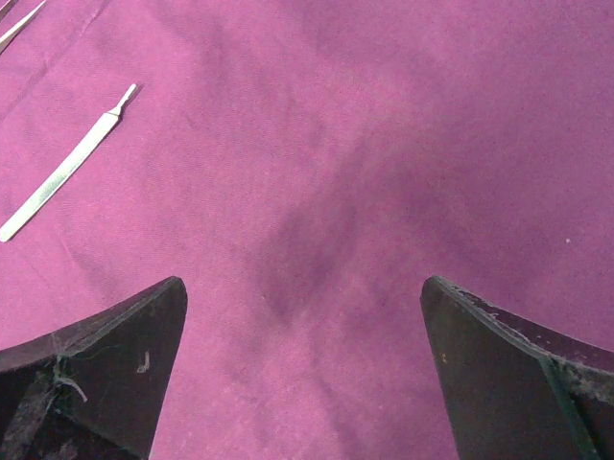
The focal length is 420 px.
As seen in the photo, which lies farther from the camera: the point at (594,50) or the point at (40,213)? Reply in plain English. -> The point at (40,213) is further away.
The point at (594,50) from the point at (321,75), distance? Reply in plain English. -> roughly 134 millimeters
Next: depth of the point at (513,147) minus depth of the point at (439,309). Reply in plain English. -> Around 76 millimeters deeper.
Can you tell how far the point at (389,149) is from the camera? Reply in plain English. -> 215 millimeters from the camera.
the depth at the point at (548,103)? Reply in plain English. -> Approximately 204 millimeters.
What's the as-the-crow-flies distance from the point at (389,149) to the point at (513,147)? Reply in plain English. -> About 61 millimeters apart.
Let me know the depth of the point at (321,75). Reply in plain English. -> Around 222 millimeters.
